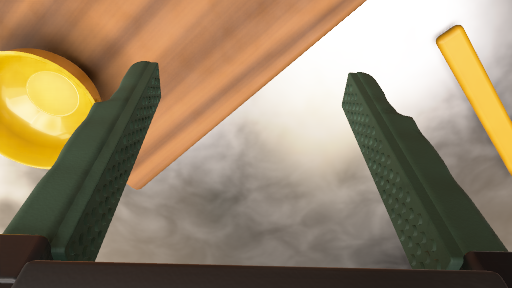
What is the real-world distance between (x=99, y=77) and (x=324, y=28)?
222mm

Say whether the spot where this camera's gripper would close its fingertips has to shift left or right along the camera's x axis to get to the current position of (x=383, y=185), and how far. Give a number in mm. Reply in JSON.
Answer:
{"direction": "right", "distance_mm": 42}

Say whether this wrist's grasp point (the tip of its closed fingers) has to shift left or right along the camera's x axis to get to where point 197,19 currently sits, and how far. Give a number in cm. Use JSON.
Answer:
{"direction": "left", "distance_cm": 5.2}

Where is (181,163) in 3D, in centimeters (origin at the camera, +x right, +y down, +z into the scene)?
(-9.3, 2.4, 46.8)

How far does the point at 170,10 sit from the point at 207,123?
0.394 feet

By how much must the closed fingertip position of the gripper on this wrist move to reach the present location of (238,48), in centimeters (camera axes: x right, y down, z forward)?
(-1.5, -6.4, 19.0)

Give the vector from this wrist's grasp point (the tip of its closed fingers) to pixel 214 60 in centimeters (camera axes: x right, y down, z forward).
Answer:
(-3.9, -5.4, 19.6)

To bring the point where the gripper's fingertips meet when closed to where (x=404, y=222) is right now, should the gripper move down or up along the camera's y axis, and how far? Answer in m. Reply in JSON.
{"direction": "down", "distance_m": 0.048}

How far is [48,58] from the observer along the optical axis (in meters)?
0.311

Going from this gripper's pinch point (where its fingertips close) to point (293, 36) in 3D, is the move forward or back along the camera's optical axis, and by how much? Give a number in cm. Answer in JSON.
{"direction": "forward", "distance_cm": 18.5}

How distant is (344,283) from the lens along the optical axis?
62 mm

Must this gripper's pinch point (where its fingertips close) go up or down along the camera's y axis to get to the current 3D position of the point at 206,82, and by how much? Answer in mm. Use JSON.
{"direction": "up", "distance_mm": 35}

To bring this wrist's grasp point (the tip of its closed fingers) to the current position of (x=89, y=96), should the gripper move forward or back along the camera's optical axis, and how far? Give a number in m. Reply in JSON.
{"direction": "forward", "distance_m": 0.159}

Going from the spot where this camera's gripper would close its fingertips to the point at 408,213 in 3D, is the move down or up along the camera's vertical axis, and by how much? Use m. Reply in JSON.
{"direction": "down", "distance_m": 0.045}

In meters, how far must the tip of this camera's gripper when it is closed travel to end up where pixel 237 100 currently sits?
0.223

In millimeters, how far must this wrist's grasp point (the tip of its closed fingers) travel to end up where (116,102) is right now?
62

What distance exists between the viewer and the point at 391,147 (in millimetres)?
116

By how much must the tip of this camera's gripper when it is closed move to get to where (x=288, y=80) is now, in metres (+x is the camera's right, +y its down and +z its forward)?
(0.036, -0.043, 0.242)

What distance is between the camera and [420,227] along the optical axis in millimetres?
95
